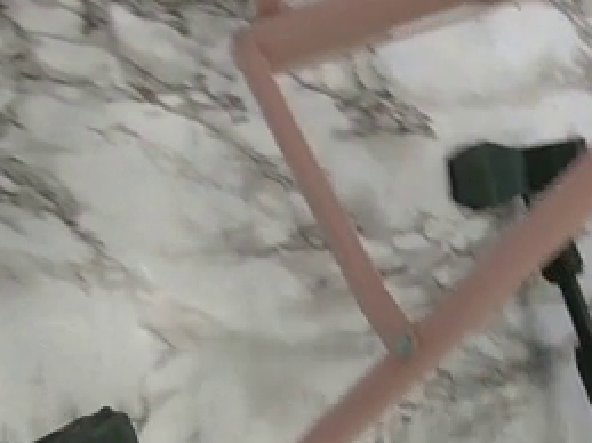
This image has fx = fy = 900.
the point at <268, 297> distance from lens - 15 inches
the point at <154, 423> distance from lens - 14 inches
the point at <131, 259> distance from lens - 14 inches
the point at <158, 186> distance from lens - 14 inches
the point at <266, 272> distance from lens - 15 inches
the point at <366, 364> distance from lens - 17 inches
